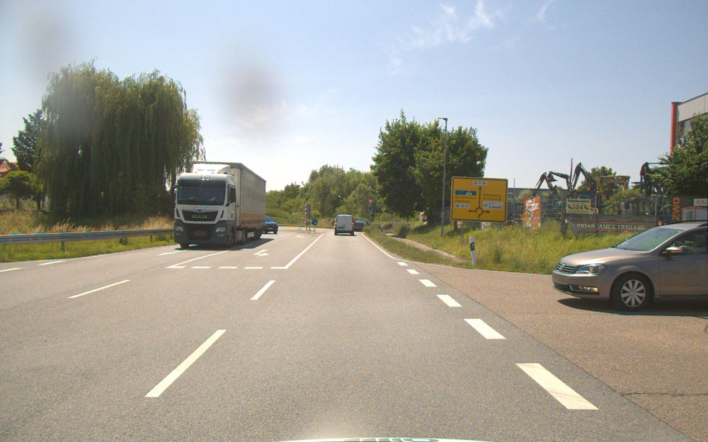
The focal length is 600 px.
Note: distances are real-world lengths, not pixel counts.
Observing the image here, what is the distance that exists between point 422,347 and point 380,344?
50 centimetres

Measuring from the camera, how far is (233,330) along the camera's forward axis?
7.99 m

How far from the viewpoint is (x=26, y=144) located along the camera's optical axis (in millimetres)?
67249

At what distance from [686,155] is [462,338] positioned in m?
22.9

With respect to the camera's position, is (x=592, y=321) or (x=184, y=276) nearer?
(x=592, y=321)

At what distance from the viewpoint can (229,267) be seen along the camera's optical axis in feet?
56.6

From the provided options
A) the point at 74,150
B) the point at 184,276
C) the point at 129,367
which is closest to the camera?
the point at 129,367

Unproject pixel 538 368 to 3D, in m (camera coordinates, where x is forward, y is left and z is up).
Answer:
(6.16, -1.84, -1.50)

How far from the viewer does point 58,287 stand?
1250 cm

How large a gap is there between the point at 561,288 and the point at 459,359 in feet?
16.6

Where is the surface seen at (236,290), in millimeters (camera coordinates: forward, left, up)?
(12124, 2503, -1409)

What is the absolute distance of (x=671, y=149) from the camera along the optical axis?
2648 cm

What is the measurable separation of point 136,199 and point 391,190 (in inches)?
906

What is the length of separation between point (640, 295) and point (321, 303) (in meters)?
5.38

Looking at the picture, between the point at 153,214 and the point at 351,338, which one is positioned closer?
the point at 351,338

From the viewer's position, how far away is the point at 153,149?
50.5 metres

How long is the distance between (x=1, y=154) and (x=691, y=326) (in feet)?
250

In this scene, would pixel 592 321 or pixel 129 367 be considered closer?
pixel 129 367

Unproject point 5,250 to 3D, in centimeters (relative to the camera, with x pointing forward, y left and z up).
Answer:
(1969, 1172, -103)

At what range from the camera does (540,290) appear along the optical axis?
12.4 metres

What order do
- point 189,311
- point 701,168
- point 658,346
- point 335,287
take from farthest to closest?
1. point 701,168
2. point 335,287
3. point 189,311
4. point 658,346

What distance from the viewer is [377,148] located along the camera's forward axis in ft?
193

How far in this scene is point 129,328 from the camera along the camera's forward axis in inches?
318
